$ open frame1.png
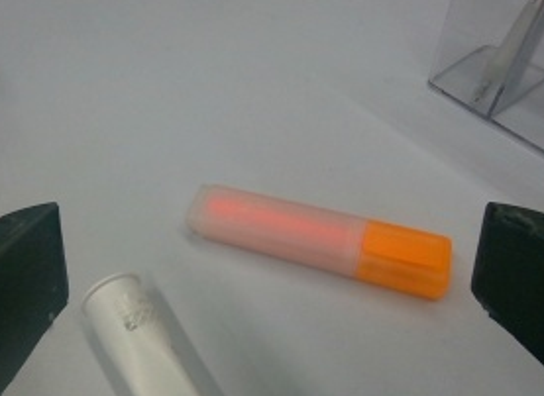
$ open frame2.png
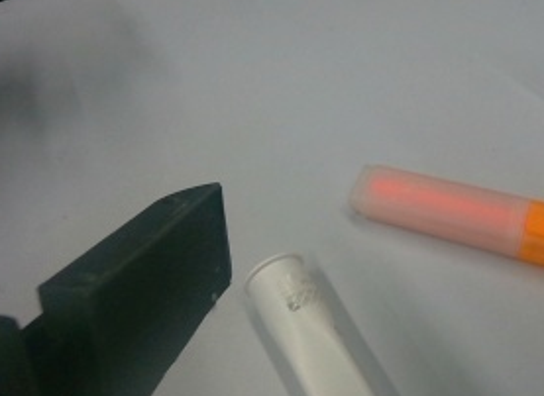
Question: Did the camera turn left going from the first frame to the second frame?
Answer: yes

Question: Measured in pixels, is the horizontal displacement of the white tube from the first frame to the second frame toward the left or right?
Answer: right

